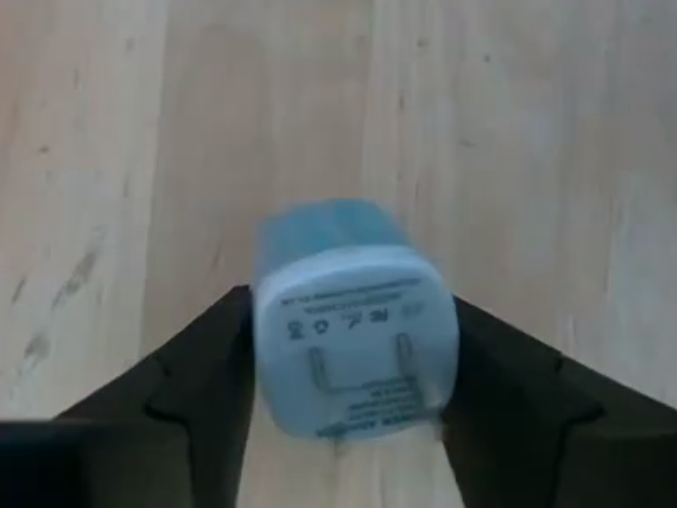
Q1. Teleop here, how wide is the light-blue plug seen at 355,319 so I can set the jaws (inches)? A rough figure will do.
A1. Just about 1 in.

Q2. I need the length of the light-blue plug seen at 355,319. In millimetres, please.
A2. I'd say 42 mm.

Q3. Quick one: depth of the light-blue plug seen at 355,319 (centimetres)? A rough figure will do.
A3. That's 8 cm.

